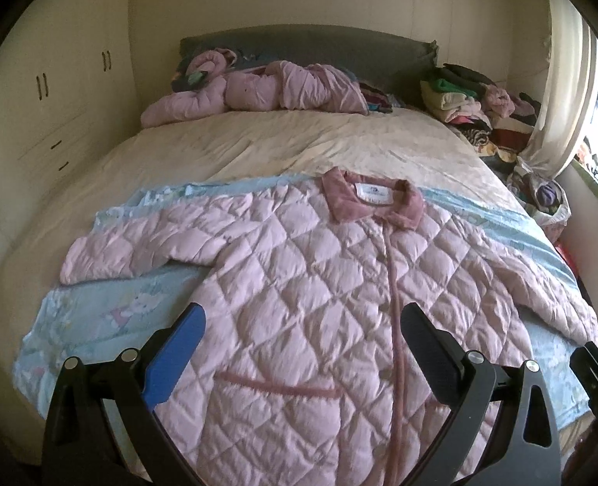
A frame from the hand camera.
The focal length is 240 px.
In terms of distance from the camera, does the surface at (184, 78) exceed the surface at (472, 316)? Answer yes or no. Yes
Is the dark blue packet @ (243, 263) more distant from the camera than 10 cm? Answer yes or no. Not in this picture
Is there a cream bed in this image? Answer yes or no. Yes
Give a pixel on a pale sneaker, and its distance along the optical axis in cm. No pale sneaker in view
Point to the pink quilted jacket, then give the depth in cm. (313, 304), 32 cm
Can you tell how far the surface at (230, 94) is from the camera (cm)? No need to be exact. 114 cm
